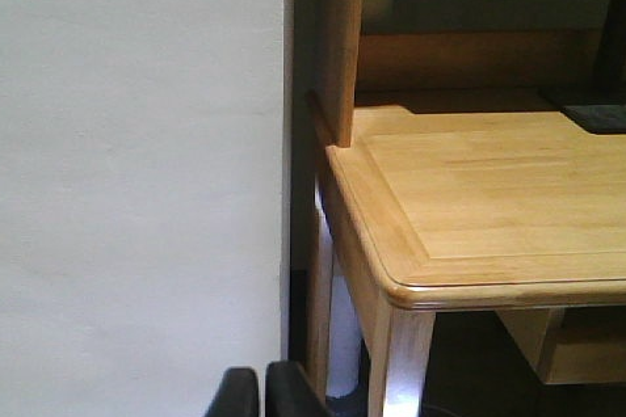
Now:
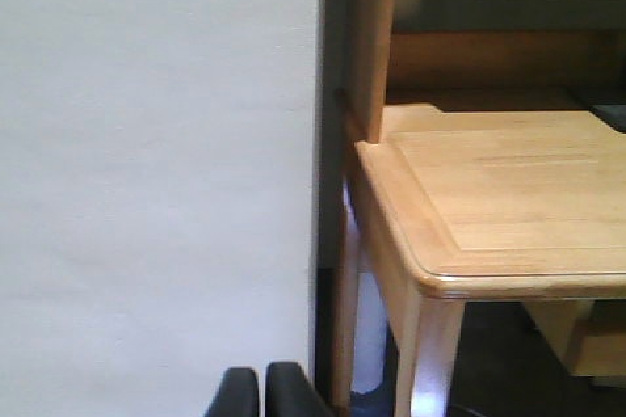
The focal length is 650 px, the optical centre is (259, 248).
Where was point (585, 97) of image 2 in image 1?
[557, 98]
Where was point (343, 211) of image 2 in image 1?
[315, 215]
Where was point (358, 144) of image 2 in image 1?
[329, 148]
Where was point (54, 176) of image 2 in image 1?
[13, 184]
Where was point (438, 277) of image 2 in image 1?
[408, 287]
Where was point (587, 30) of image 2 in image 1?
[556, 30]
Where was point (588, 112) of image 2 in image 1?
[559, 112]
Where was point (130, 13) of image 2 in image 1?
[89, 15]
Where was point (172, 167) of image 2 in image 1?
[137, 173]
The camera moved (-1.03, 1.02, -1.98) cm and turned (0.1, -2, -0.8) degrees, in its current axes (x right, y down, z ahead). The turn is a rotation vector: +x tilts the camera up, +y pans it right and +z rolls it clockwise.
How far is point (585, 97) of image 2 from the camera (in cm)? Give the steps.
Same point in image 1: (557, 98)
Lens distortion: small
With the camera's turn undone = (557, 98) rotated by (-0.1, 2, 0.8) degrees = (587, 101)
Shift in y = 101 - 97 = 4 px, too small to triangulate
Depth ≈ 88.8 cm
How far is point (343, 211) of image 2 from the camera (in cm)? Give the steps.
Same point in image 1: (315, 215)
Lens distortion: small
With the camera's turn undone = (315, 215) rotated by (-0.1, 2, 0.8) degrees = (338, 217)
Shift in y = 217 - 211 = 6 px, too small to triangulate
Depth ≈ 97.1 cm
